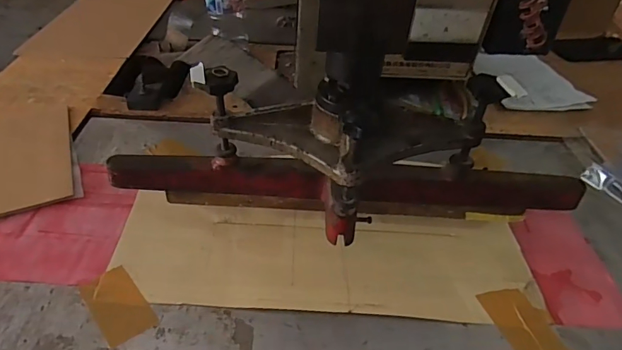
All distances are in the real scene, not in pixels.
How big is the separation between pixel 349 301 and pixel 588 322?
0.750 feet

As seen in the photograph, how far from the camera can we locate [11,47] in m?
0.850

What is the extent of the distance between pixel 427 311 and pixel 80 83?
678 millimetres

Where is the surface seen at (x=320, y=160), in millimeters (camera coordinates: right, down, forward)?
(7, -13, 377)

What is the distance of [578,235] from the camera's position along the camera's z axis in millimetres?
529

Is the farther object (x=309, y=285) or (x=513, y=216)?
(x=513, y=216)

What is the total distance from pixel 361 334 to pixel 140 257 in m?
0.244

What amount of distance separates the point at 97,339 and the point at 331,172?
26.6 centimetres

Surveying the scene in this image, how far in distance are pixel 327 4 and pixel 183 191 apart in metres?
0.255

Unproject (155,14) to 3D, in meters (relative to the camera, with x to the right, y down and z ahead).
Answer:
(-0.368, -0.376, 0.965)

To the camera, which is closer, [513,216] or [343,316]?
[343,316]

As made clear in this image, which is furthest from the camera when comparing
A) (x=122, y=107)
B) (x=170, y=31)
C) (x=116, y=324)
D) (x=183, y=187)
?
(x=170, y=31)

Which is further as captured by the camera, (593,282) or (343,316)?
(593,282)

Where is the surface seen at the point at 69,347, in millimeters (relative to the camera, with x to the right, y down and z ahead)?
(-223, 159, 377)

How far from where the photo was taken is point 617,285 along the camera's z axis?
1.570 feet

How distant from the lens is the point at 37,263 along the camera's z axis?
442 millimetres

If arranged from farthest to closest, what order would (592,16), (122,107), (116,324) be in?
1. (592,16)
2. (122,107)
3. (116,324)

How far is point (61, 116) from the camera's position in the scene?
25.47 inches

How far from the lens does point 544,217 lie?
550 millimetres

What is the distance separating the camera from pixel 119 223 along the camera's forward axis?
49.0cm

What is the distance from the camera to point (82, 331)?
38.9cm

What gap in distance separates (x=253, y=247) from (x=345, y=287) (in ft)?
0.359

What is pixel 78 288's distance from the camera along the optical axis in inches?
16.58
